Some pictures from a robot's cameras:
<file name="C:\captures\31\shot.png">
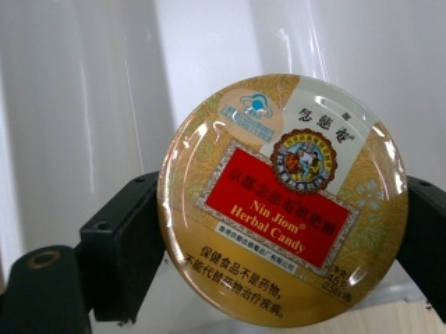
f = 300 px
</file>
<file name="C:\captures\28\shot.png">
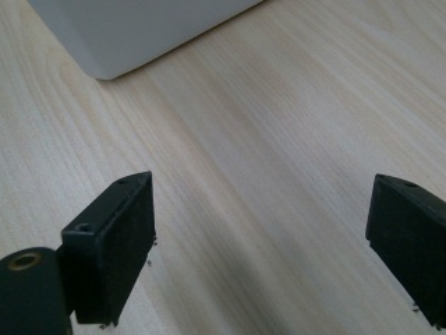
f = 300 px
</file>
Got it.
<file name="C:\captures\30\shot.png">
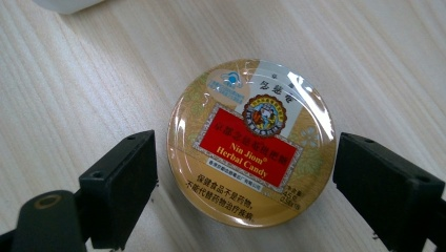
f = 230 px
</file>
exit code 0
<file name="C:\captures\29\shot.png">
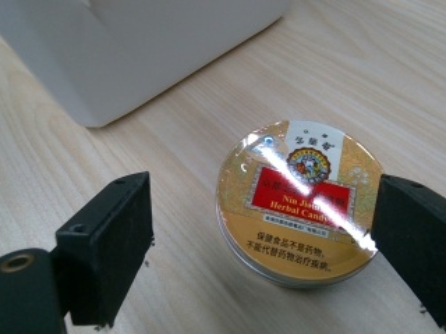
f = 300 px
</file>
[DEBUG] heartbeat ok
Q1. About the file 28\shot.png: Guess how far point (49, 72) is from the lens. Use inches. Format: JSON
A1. {"value_in": 7}

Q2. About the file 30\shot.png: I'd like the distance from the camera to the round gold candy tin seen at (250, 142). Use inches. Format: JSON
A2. {"value_in": 4}

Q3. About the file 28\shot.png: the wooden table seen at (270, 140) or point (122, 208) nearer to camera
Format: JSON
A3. {"value": "point (122, 208)"}

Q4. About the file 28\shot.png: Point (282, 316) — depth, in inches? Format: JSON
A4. {"value_in": 5}

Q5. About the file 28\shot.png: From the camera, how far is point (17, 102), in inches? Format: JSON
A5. {"value_in": 7}

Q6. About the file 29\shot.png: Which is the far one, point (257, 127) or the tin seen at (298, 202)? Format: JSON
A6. {"value": "point (257, 127)"}

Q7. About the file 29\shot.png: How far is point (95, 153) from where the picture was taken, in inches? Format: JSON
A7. {"value_in": 6}

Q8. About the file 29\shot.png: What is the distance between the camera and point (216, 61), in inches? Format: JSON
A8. {"value_in": 8}

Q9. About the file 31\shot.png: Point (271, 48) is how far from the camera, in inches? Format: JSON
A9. {"value_in": 10}

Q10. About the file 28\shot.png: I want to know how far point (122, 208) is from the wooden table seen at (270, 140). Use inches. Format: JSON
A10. {"value_in": 4}

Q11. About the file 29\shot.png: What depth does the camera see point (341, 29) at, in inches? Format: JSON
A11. {"value_in": 8}

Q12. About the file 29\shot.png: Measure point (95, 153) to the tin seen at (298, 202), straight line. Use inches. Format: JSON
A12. {"value_in": 4}

